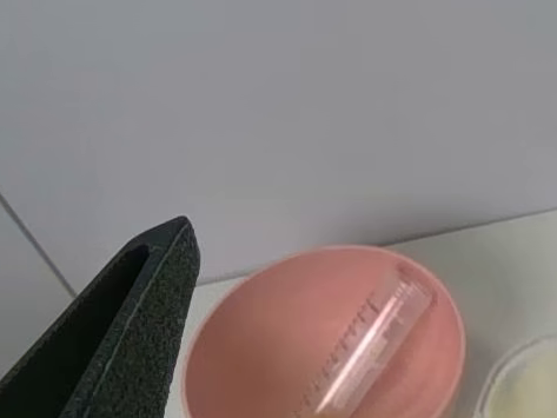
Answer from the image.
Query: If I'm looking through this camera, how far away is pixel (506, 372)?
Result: 12.7 in
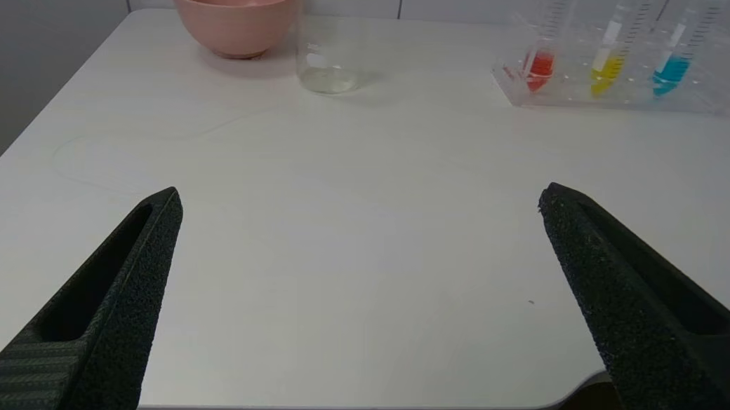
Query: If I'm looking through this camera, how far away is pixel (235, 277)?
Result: 11.7 in
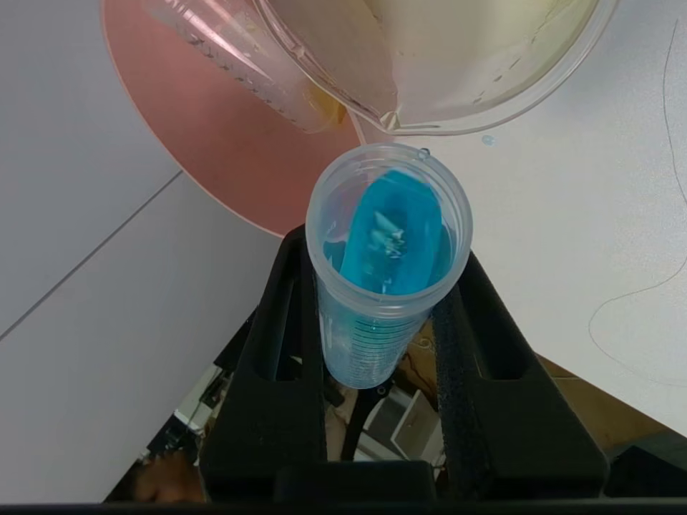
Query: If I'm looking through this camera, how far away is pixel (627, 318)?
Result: 10.8 in
